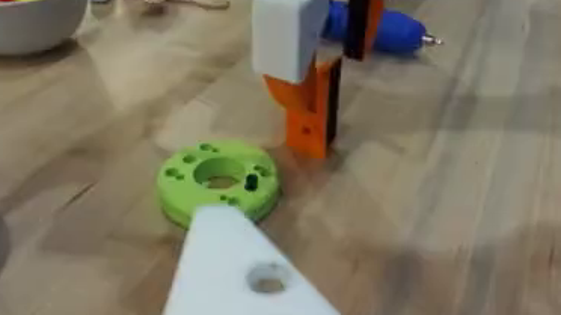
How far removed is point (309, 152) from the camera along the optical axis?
0.464 meters

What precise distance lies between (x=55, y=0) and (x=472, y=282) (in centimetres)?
45.5

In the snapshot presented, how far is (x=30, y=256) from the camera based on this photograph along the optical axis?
37.7 centimetres

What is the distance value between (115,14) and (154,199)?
351 millimetres

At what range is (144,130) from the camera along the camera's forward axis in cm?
49.2

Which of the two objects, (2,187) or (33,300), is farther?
(2,187)

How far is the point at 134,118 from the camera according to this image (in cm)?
50.7

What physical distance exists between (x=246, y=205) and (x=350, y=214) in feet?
0.261

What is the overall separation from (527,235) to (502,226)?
1.8cm

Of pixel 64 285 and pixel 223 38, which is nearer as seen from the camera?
pixel 64 285

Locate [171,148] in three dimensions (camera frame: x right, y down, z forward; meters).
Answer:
(-0.090, -0.008, 0.472)

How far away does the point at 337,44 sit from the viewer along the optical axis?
2.078 feet

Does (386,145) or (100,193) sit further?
(386,145)

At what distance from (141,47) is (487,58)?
15.43 inches

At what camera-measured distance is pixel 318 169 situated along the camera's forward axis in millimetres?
451

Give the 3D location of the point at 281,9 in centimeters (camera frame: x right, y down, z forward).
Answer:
(0.1, -8.5, 31.4)

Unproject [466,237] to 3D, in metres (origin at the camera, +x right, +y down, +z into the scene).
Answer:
(0.136, 0.058, 0.390)

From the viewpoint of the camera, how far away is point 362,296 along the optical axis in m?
0.349

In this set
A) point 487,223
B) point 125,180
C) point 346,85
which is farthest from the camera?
point 346,85

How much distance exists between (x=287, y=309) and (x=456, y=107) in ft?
1.463

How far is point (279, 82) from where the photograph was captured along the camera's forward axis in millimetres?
418

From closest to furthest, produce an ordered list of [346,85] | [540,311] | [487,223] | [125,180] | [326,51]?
[540,311] < [487,223] < [125,180] < [346,85] < [326,51]

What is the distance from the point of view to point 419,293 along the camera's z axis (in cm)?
35.1
